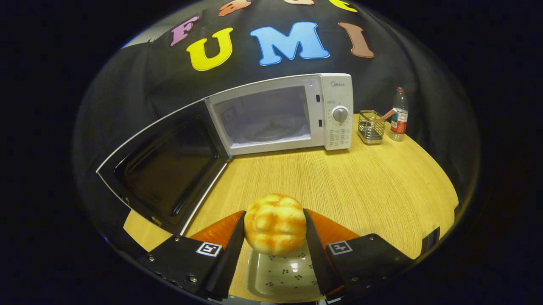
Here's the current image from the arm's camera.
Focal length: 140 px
Does the gap between the lens and the white microwave seen at (335, 112) exceed 40 cm?
[A] No [B] Yes
Answer: A
Need depth of the wooden table seen at (360, 190) from the camera.
[A] 24 cm [B] 6 cm [C] 15 cm [D] 10 cm
Answer: A
Depth reading at the round golden bread bun seen at (275, 224)?
[A] 19 cm [B] 10 cm [C] 36 cm [D] 6 cm
Answer: B
